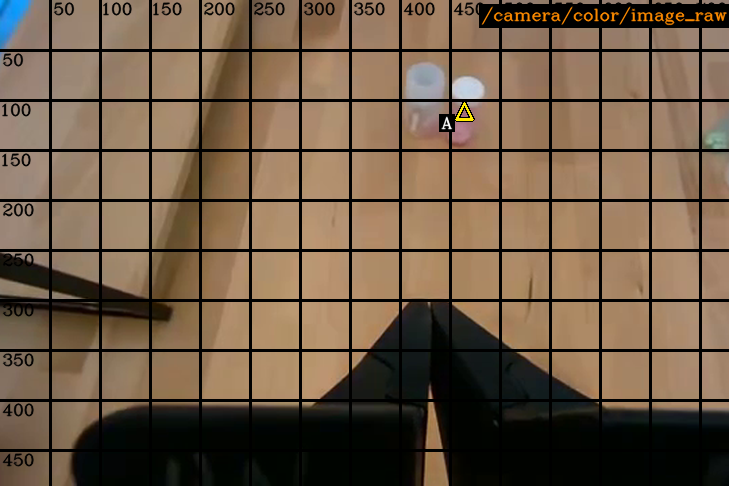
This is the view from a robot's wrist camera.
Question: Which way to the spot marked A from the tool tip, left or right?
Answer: right

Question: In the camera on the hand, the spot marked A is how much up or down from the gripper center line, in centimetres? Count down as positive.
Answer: -3.8

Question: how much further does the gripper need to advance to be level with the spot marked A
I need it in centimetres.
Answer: 27.3

